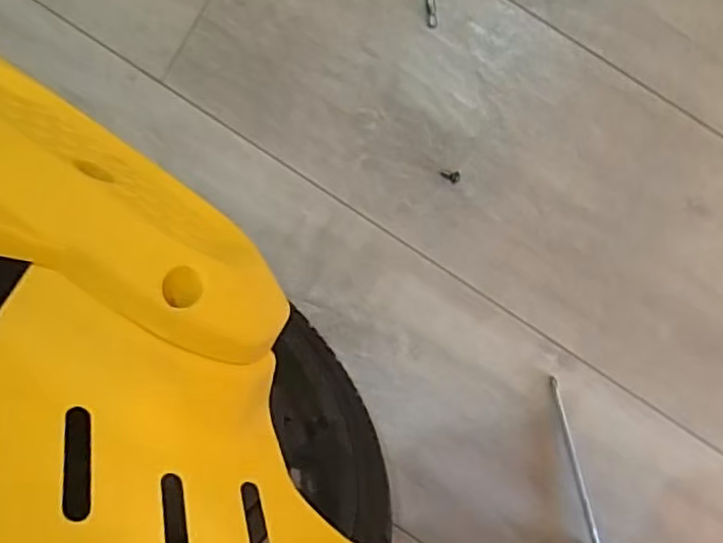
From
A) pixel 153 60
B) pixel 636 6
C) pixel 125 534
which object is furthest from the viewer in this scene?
pixel 153 60

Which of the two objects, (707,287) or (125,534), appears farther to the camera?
(707,287)

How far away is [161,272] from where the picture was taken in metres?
0.272

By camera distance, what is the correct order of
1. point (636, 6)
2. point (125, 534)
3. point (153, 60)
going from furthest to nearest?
1. point (153, 60)
2. point (636, 6)
3. point (125, 534)

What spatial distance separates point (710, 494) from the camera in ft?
1.646

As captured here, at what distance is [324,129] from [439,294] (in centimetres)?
16.0

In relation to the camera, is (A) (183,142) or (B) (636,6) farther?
(A) (183,142)

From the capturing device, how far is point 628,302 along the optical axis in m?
0.500

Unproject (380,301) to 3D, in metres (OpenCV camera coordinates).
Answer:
(0.016, 0.024, 0.528)

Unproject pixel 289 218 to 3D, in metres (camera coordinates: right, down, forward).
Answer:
(-0.057, -0.043, 0.532)

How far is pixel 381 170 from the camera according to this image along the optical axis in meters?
0.518

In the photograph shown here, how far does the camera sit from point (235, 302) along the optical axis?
0.290m

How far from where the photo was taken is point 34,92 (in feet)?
1.017

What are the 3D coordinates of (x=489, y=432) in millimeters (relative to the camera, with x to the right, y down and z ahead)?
(104, 131, 525)

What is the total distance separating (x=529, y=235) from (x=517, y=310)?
0.194 ft

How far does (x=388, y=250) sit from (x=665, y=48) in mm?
256

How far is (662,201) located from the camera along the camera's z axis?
1.598 feet

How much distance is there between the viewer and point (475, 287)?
0.515 m

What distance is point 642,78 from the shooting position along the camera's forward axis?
18.91 inches

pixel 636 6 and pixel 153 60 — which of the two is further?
pixel 153 60

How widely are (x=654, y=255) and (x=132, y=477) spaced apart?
1.330 ft

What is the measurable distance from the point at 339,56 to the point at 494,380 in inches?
11.18

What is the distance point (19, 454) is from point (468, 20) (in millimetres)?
419
